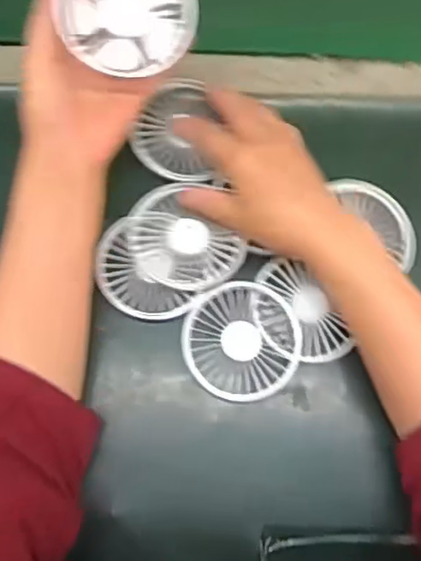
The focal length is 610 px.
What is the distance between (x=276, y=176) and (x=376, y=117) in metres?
0.14

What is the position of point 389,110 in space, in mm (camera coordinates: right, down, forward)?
(151, -143, 518)

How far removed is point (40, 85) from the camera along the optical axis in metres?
0.41

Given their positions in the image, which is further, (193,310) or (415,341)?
(193,310)

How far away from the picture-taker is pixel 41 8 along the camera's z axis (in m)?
0.40

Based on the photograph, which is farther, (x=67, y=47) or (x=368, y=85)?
(x=368, y=85)

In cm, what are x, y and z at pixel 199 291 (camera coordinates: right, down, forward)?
(-0.8, 0.9, 47.5)

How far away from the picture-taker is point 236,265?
46.9 centimetres

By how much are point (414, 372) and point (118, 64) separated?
29.6 centimetres

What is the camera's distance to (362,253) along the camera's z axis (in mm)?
424

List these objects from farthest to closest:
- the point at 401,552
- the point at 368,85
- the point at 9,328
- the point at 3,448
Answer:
the point at 368,85 → the point at 401,552 → the point at 9,328 → the point at 3,448

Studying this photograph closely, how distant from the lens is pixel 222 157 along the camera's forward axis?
0.44 m

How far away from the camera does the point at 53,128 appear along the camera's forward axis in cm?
40.7

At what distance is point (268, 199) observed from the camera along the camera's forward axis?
1.416 ft

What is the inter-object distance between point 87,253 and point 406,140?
0.924 ft

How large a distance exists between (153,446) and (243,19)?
48.5 cm

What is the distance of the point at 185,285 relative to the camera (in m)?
0.47

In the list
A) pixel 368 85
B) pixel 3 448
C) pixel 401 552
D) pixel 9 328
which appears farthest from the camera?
pixel 368 85

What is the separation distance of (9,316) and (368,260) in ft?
0.81

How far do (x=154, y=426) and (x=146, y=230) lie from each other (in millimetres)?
151

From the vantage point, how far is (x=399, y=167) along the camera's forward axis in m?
0.51

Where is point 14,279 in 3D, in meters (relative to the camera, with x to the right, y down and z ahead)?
(-0.131, -0.001, 0.400)
